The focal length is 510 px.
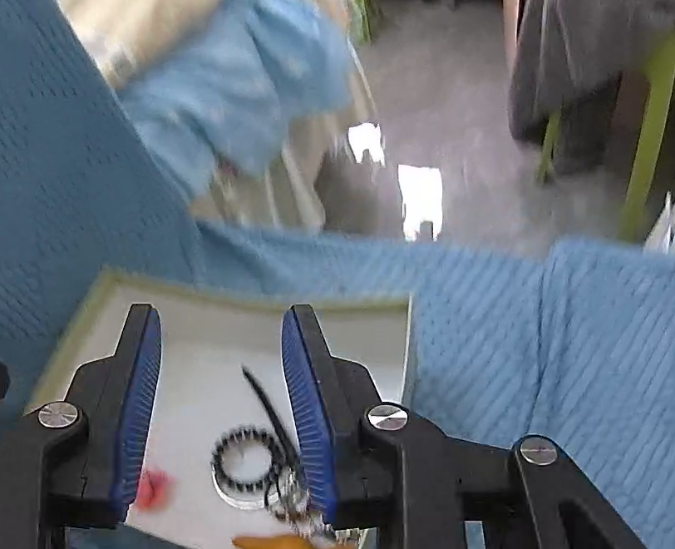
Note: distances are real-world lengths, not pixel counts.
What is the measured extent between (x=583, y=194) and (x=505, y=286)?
0.690 metres

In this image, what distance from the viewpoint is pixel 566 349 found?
39.2 cm

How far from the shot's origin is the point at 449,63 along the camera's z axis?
4.414 ft

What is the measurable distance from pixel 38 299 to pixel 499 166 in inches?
38.75

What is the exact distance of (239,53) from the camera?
1.926 ft

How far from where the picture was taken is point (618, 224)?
93.2 centimetres

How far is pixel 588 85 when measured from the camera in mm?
710

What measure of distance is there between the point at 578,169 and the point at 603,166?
0.260 feet

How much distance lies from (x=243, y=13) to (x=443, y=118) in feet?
2.375

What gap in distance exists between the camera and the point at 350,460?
0.082 m

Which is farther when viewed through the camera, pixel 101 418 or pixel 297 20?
pixel 297 20

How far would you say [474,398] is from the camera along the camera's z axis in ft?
1.262

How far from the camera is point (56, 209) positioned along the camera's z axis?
360mm

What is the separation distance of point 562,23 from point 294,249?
584mm

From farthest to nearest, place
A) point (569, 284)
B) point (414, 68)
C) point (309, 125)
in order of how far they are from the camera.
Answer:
1. point (414, 68)
2. point (309, 125)
3. point (569, 284)

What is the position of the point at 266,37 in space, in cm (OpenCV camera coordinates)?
(-8.8, -32.1, 63.9)

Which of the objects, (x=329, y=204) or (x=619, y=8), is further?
(x=329, y=204)

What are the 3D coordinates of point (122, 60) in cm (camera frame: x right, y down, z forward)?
(-20.8, -21.1, 44.0)

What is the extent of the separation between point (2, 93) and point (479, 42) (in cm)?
139.0

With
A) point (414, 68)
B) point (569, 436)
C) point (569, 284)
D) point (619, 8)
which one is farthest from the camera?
point (414, 68)

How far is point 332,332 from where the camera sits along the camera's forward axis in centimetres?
35.5

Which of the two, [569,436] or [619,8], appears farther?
[619,8]

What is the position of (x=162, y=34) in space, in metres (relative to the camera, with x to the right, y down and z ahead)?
(-0.179, -0.254, 0.475)
